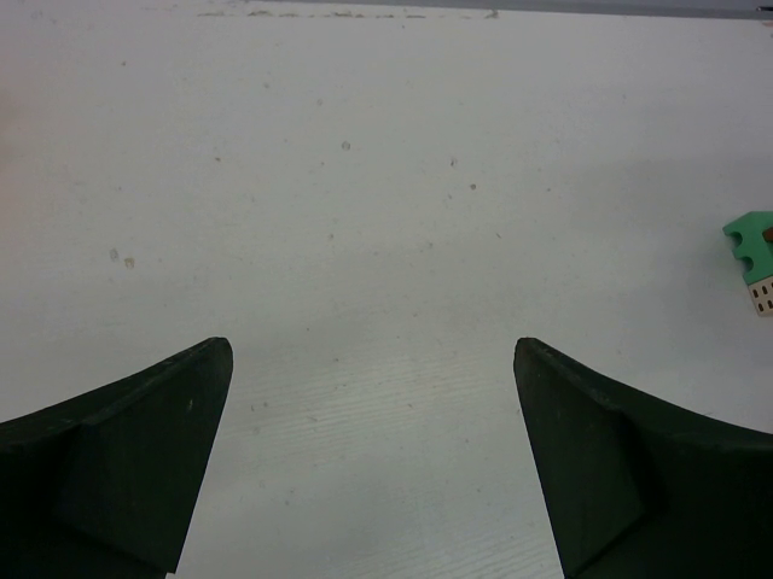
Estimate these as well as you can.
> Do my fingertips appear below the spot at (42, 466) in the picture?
No.
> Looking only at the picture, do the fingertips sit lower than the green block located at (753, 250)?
Yes.
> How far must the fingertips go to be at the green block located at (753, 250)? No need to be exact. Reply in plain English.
The green block located at (753, 250) is located 0.43 metres from the end effector's fingertips.
